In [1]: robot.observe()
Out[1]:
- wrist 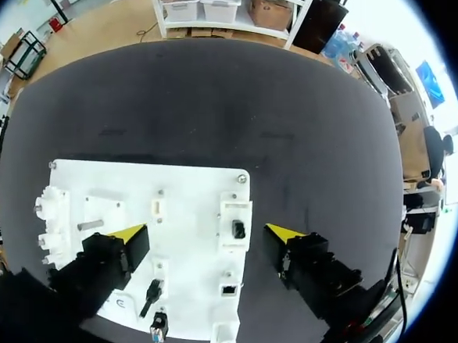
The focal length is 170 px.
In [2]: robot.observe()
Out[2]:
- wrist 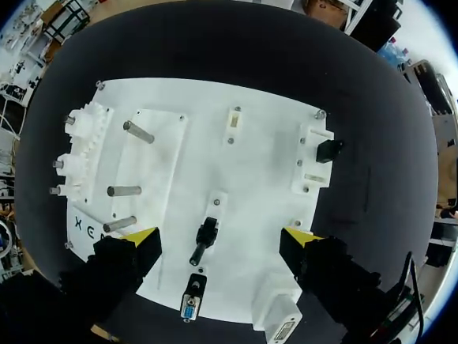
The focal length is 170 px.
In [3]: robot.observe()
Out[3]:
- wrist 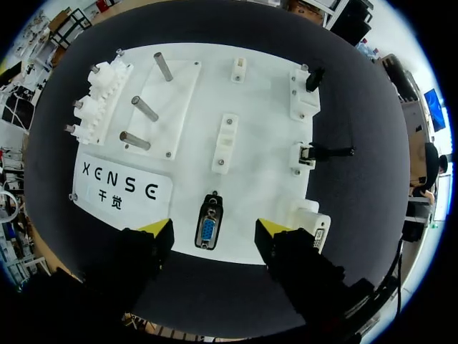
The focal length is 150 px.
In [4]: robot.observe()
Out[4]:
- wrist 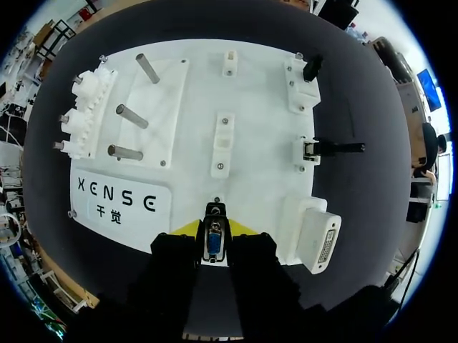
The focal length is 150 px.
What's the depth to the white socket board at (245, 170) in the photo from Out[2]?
Its depth is about 14.8 centimeters.
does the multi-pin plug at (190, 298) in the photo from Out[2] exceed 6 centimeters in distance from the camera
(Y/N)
Y
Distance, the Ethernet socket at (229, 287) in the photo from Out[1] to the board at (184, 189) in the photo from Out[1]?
Somewhere around 11.8 centimeters.
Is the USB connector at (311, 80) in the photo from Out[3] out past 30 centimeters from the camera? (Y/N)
N
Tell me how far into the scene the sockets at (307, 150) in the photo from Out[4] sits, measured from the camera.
Maybe 11.3 centimeters.
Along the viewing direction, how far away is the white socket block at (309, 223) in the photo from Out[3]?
About 8.8 centimeters.
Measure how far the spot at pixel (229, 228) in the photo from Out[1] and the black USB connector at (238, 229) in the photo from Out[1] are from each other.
Roughly 2.5 centimeters.
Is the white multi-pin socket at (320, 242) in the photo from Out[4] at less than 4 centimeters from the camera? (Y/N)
N
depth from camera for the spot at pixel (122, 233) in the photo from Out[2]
I'd estimate 14.2 centimeters.
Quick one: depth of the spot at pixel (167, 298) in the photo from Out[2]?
It's 13.8 centimeters away.
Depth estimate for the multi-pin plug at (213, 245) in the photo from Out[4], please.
Somewhere near 9.5 centimeters.
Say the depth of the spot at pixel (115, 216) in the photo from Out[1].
Somewhere near 14.8 centimeters.
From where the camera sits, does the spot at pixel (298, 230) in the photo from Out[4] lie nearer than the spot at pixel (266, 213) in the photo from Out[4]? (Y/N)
Y
